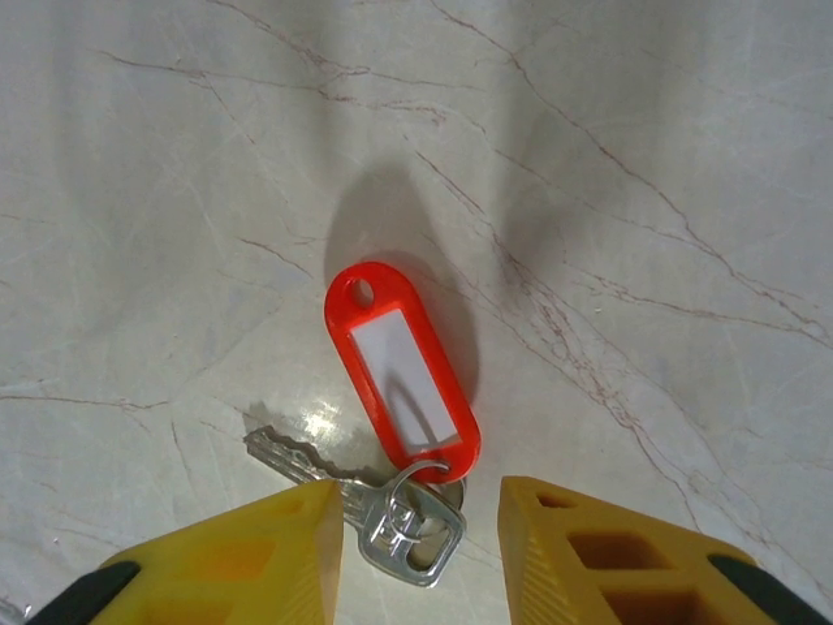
The distance separating the keys @ (397, 514) from the fingertips is 2 cm.
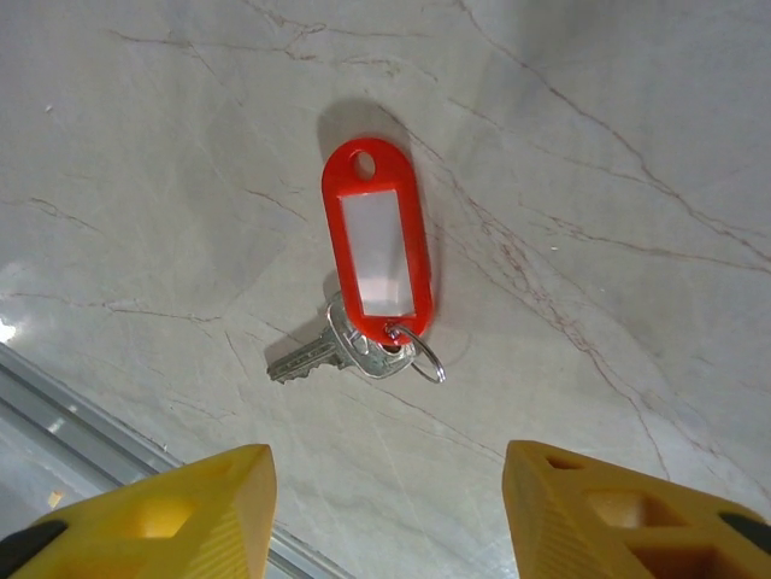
The distance separating the red plastic tag @ (375, 245) from the fingertips is 5 cm.
